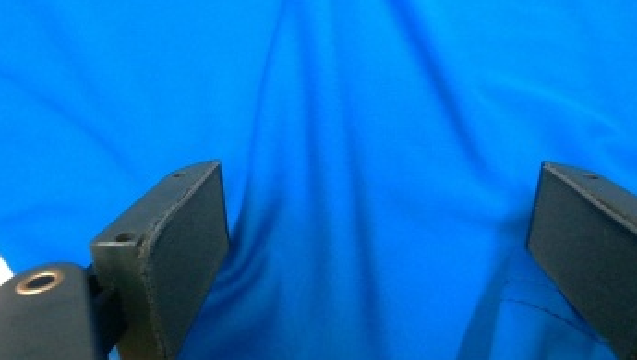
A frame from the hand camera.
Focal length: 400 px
How do the surface at 396,340 and the surface at 143,178 compare, which is closer to the camera?
(1) the surface at 396,340
(2) the surface at 143,178
(1)
camera to the surface at 617,281 distance pls
(1) 1.5 centimetres
(2) 7.0 centimetres
(3) 3.2 centimetres
(2)
Depth of the surface at 240,176 from the viewer?
(1) 12.1 centimetres
(2) 4.6 centimetres
(3) 7.4 centimetres
(4) 2.8 centimetres
(1)
The surface at 170,163 or the surface at 571,316, which one's closer?
(1) the surface at 170,163
(2) the surface at 571,316
(2)
Camera-to-surface at 401,264 range?
(1) 10.7 centimetres
(2) 6.6 centimetres
(1)
